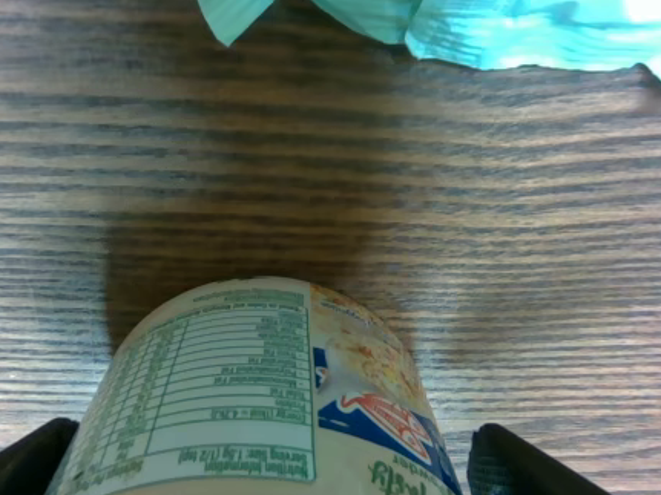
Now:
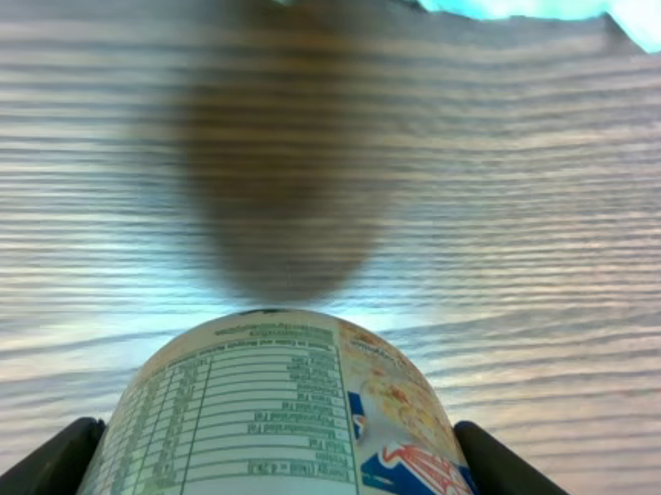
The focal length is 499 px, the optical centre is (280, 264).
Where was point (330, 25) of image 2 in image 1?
[298, 76]
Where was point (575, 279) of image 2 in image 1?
[608, 381]
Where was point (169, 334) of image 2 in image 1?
hidden
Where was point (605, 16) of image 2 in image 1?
[640, 67]
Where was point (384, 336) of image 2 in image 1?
hidden
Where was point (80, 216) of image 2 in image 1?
[1, 299]
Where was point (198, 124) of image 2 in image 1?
[140, 193]
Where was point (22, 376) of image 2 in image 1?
out of view
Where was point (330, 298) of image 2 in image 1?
hidden
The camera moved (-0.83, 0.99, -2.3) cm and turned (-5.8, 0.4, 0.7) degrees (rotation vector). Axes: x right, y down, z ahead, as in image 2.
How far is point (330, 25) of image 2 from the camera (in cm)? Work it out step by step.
Match in image 1: (298, 76)
Lens distortion: small
Without the rotation = (298, 76) rotated by (5.8, -0.4, -0.7) degrees = (293, 16)
Disparity in x = 293 - 330 = -37 px
Pixels from centre = 293 - 280 = 13 px
Depth = (focal length · move right - pixels from centre · move ahead) / disparity = (499 · (-0.83) - 13 · (-2.3)) / (-37) = (-414.17 - (-29.9)) / (-37) = -384.27 / (-37) = 10.4 cm
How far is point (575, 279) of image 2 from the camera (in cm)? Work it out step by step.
Match in image 1: (608, 381)
Lens distortion: small
Without the rotation = (608, 381) rotated by (5.8, -0.4, -0.7) degrees = (598, 324)
Disparity in y = 324 - 279 = 45 px
Pixels from centre = 324 - 264 = 60 px
Depth = (focal length · move down - pixels from centre · move ahead) / disparity = (499 · 0.99 - 60 · (-2.3)) / 45 = (494.01 - (-138)) / 45 = 632.01 / 45 = 14.0 cm
